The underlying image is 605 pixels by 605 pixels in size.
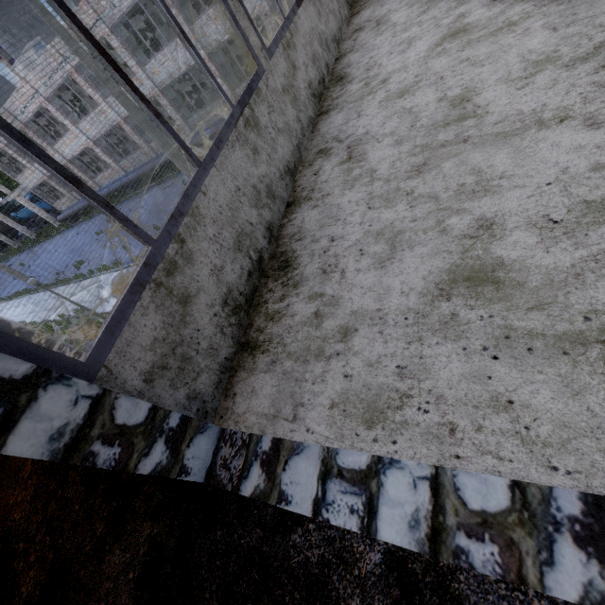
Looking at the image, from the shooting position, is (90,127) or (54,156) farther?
(54,156)

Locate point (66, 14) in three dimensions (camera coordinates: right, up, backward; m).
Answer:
(-1.13, 1.38, -1.45)

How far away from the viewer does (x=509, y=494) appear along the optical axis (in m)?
1.08

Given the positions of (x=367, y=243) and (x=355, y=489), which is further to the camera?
(x=367, y=243)

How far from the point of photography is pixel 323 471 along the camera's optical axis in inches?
56.9

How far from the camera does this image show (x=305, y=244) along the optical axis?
2.46 metres

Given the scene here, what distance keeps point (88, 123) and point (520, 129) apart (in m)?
30.3

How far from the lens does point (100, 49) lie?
1.57 meters

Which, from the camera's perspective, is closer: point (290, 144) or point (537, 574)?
point (537, 574)

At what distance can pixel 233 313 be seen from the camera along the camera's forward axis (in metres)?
2.21

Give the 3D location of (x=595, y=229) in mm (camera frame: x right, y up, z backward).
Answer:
(1373, 344, -1420)

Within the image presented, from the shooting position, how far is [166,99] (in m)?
20.0

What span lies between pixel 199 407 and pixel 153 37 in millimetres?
59675

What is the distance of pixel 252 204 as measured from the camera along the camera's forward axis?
2508 mm

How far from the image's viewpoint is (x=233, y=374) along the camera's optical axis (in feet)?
6.86

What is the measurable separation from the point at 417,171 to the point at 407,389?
1639 mm

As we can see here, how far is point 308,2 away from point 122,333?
15.3ft

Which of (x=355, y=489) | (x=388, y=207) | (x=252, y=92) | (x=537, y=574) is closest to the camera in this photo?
(x=537, y=574)

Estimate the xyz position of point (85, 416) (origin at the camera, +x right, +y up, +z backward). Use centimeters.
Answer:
(-91, -48, -127)

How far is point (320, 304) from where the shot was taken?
2.03 m

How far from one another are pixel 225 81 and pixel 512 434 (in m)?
22.8

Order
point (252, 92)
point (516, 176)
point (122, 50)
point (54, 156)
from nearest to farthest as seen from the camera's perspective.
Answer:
point (516, 176), point (252, 92), point (122, 50), point (54, 156)

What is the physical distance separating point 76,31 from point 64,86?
145 feet
